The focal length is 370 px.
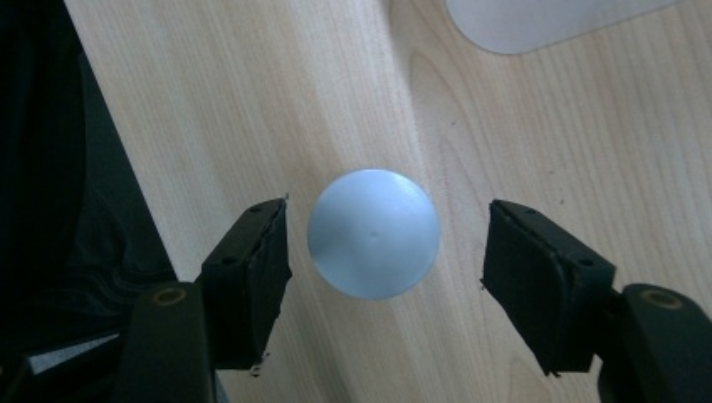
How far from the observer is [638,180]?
0.16 m

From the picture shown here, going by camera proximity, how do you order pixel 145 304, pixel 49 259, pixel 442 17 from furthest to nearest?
pixel 49 259 → pixel 442 17 → pixel 145 304

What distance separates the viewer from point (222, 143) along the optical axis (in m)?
0.16

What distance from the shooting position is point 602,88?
16.0cm

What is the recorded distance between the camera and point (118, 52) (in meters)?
0.15

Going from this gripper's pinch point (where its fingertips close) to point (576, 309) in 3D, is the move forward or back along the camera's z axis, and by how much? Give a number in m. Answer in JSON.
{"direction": "back", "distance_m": 0.044}

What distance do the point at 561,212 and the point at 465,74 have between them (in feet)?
0.25

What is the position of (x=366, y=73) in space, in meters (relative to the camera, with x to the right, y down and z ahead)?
(0.005, -0.055, 0.157)

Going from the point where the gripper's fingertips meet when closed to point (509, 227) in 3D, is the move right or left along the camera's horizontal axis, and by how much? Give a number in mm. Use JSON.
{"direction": "right", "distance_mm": 29}

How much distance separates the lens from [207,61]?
15.5 cm

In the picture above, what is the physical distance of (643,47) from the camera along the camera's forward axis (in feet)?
0.52

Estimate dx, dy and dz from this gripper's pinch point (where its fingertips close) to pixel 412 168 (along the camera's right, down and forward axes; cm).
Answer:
(1.6, -2.1, 4.9)

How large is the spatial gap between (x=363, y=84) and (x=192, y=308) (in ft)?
0.40

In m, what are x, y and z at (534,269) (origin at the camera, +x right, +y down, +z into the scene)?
(0.038, 0.015, 0.078)

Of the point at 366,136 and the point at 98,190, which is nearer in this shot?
the point at 366,136

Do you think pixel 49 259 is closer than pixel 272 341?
No

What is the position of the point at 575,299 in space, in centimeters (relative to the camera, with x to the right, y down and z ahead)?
(4.1, 1.8, 6.8)

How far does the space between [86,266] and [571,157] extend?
311 millimetres

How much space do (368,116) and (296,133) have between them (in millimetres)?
32

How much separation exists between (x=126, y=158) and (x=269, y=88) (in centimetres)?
14.2

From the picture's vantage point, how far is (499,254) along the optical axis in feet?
0.31

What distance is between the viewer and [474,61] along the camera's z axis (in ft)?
0.52

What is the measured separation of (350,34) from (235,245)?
0.12m

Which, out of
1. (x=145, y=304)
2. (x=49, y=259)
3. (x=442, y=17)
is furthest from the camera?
(x=49, y=259)

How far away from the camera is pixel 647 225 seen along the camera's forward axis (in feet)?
0.54

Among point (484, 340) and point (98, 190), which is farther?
point (98, 190)

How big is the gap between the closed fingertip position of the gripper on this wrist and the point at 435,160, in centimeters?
6.1
